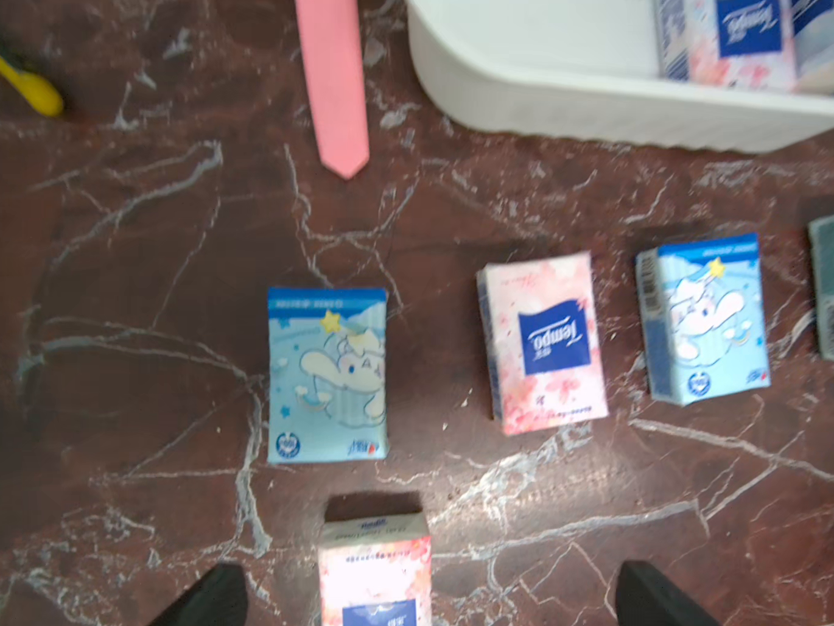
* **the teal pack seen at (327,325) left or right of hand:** Left.
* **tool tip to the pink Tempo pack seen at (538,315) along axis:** 0.111 metres.
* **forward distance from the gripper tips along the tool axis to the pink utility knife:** 0.163 metres.
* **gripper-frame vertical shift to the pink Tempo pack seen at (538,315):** 0.016 metres up.
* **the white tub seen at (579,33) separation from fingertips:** 0.248 metres.
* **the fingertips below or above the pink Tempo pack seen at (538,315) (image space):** Below.
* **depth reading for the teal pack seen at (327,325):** 0.179 metres.
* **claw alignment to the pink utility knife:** 0.045 metres to the left / 0.099 metres up.
